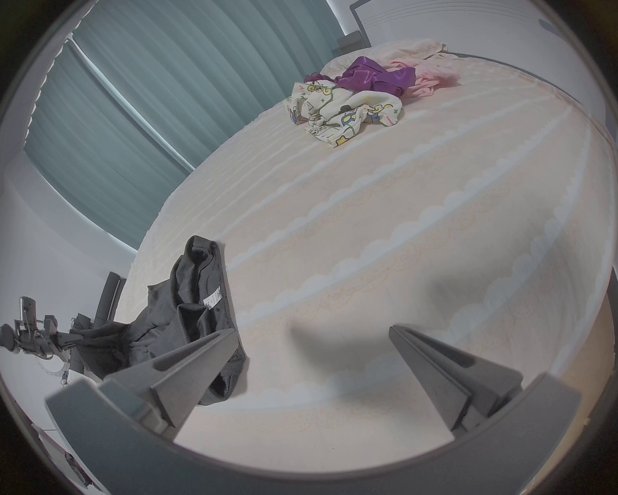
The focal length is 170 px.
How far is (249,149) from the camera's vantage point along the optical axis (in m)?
0.465

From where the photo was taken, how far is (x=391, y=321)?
0.313 ft

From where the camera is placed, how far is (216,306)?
0.176 meters

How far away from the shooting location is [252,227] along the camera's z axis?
223mm

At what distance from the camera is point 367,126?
8.78 inches

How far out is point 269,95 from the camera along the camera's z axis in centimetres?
105.5

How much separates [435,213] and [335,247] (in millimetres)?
90

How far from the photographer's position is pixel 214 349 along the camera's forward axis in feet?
0.208

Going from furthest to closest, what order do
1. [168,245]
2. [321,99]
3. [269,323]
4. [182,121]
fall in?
[182,121], [168,245], [321,99], [269,323]

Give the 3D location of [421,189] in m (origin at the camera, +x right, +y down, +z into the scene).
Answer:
(0.103, -0.053, 0.131)

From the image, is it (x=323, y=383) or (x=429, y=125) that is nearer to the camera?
(x=323, y=383)

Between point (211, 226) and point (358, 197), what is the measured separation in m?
0.274

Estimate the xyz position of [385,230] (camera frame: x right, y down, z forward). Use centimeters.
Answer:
(6.3, -1.4, 13.0)

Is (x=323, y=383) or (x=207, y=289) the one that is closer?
(x=323, y=383)

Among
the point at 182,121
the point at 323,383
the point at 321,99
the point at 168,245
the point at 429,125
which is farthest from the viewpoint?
the point at 182,121

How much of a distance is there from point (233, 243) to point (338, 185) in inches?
6.37

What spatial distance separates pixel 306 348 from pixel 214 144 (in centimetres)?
170.7

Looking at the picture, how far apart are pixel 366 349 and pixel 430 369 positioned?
49mm

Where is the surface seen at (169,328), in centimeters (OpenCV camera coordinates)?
(-18.3, 10.6, 16.7)

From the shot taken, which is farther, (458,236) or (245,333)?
(245,333)

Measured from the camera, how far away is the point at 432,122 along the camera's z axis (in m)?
0.166

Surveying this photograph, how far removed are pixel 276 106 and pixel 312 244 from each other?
1.086 meters

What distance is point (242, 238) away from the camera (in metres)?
0.221
